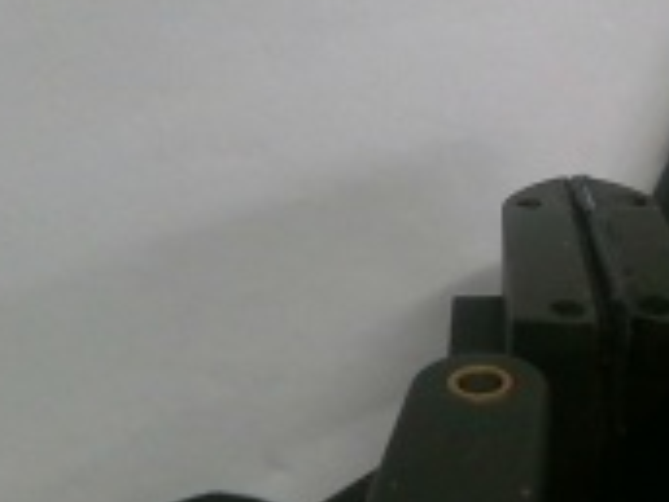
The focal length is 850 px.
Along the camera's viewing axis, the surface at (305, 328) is 11.3 centimeters out.
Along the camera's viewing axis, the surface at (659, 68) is 13.1 centimeters out.
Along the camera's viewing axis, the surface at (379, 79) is 12.3 centimeters out.
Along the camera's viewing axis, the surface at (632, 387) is 7.7 centimeters out.
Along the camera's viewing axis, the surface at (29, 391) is 10.7 centimeters out.
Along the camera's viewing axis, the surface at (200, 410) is 10.8 centimeters out.
